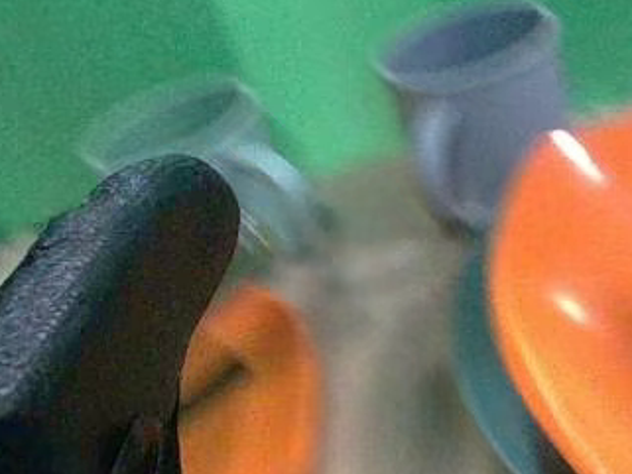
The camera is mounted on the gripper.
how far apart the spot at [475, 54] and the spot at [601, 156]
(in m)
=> 0.120 meters
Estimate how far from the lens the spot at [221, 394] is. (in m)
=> 0.335 meters
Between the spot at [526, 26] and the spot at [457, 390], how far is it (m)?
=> 0.178 meters
